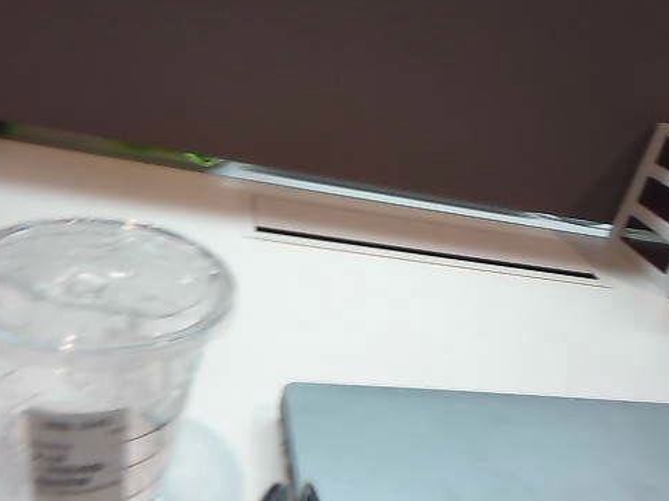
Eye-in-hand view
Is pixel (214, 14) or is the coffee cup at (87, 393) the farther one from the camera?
pixel (214, 14)
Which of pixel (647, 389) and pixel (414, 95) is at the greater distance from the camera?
pixel (414, 95)
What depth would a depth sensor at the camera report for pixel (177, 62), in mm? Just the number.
640
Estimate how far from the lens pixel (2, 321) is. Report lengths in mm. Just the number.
199
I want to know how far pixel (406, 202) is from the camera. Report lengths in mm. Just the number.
759
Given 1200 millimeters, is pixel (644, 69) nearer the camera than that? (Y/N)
Y
